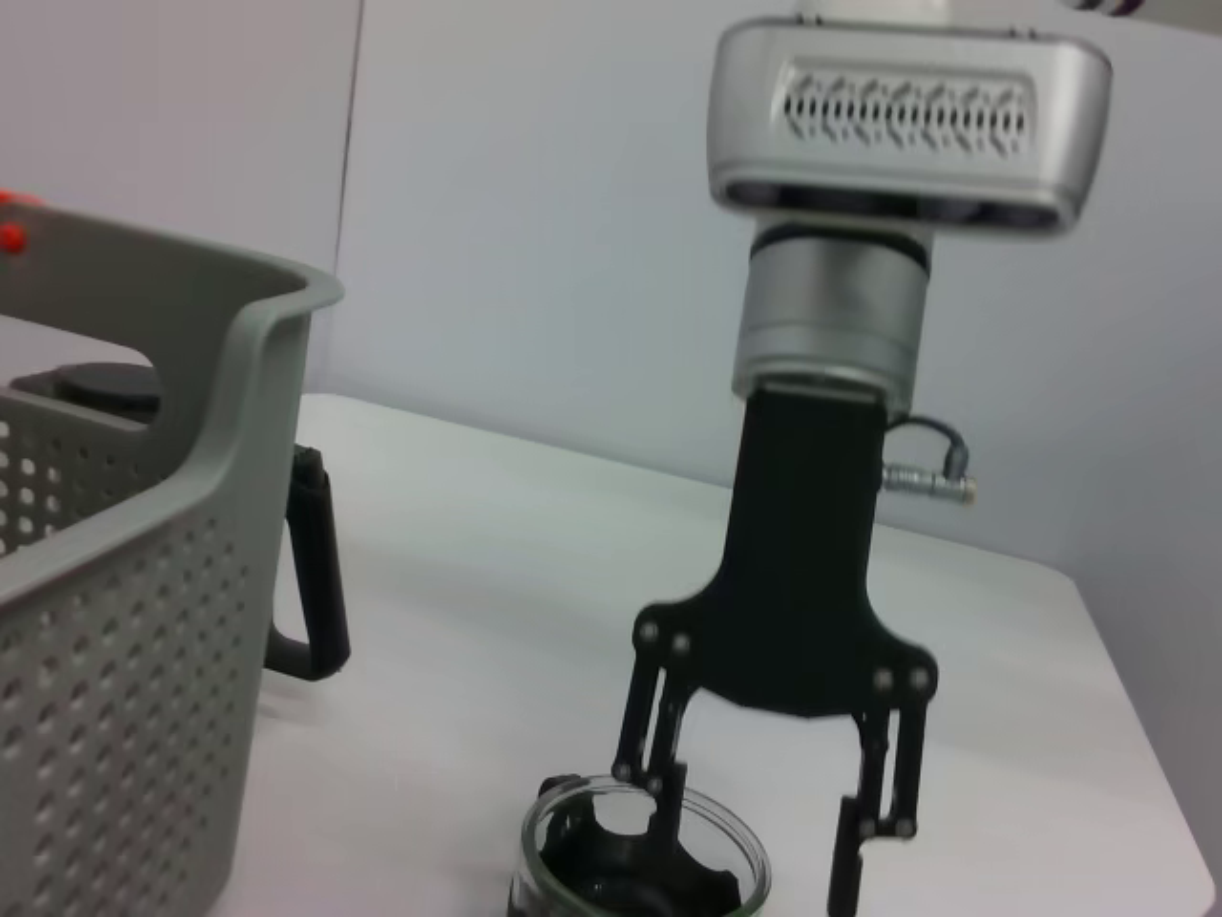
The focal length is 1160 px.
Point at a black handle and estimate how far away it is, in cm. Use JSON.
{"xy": [316, 660], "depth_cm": 45.5}
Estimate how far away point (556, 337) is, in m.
0.88
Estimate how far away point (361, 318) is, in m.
0.92
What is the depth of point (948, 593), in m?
0.74
